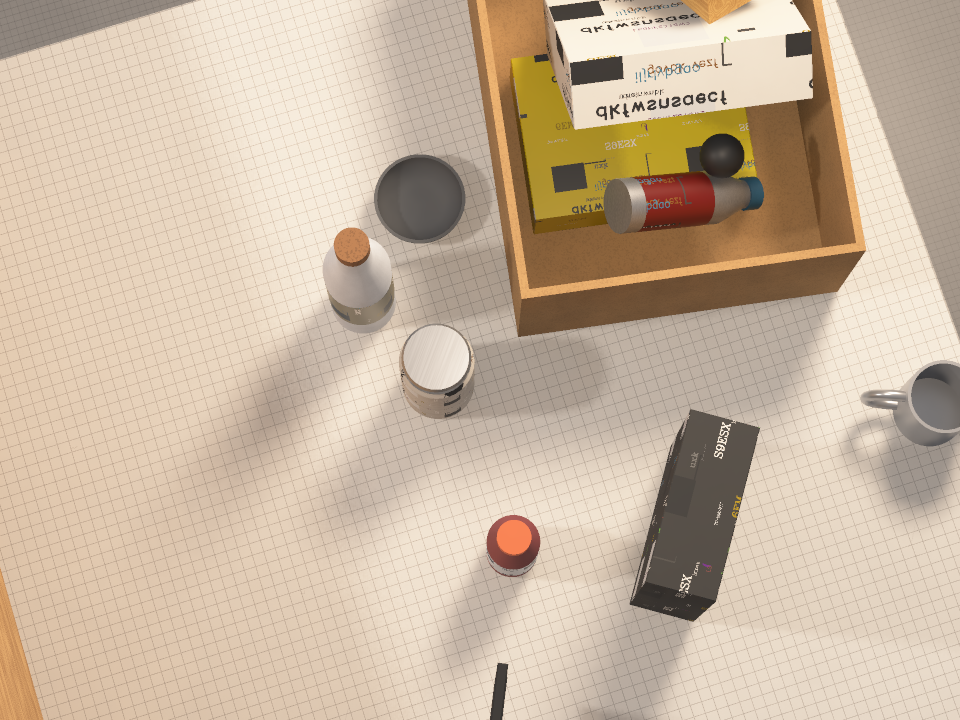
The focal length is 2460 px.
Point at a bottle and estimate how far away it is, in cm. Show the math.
Pixel: (512, 545)
Edge pixels: (486, 546), (539, 546)
Apparent span = 539 - 486 = 53 px
Actual span ~ 4.6 cm
Distance = focal length * actual span / apparent span = 2460 * 4.6 / 53 = 213.5 cm
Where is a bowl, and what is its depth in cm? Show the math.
Pixel: (419, 198)
Edge pixels: (374, 199), (464, 199)
Apparent span = 464 - 374 = 90 px
Actual span ~ 8.3 cm
Distance = focal length * actual span / apparent span = 2460 * 8.3 / 90 = 226.9 cm
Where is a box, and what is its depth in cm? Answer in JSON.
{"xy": [695, 516], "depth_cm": 203.0}
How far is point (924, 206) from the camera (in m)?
3.140
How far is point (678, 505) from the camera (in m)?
2.031
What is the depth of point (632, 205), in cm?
213.6
